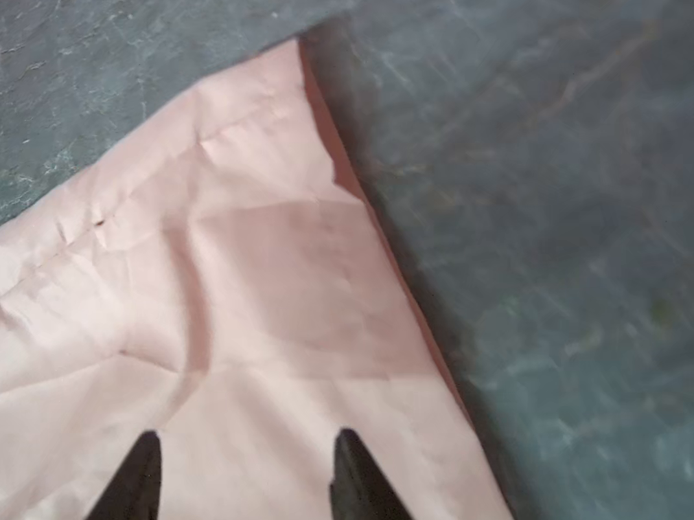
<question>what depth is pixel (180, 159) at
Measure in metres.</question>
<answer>I'd estimate 0.188 metres.</answer>
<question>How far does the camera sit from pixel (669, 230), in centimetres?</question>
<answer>Roughly 18.0 centimetres from the viewpoint.</answer>
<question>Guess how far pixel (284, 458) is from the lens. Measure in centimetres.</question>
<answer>It's 18.3 centimetres away.</answer>
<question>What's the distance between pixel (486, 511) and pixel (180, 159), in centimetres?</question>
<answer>It's about 16.8 centimetres.</answer>
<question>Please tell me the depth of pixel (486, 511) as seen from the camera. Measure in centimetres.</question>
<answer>Pixel (486, 511) sits about 16.3 centimetres away.</answer>
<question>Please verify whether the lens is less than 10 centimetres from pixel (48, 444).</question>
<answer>No</answer>
